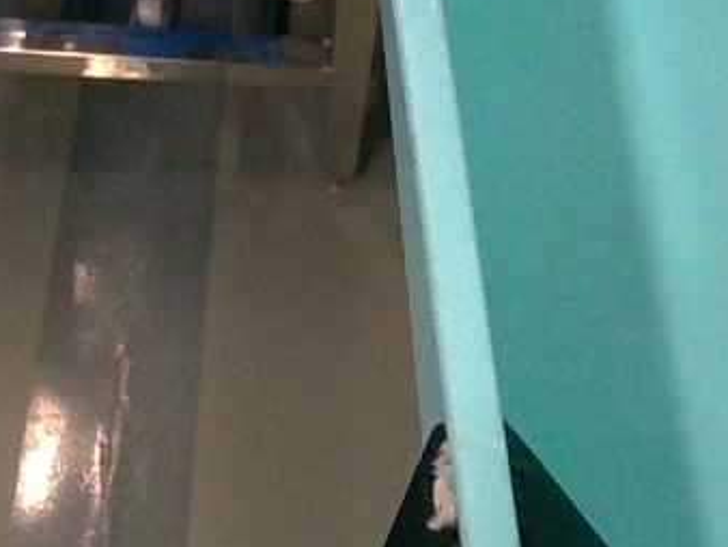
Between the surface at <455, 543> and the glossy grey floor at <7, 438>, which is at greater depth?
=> The glossy grey floor at <7, 438>.
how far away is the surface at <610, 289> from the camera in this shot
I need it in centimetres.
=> 16.2 centimetres.
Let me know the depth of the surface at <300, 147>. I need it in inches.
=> 43.1 inches.
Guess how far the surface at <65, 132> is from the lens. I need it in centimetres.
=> 109.3 centimetres.
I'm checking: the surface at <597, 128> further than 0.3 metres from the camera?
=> Nope.
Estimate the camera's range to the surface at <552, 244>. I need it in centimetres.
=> 16.3 centimetres.
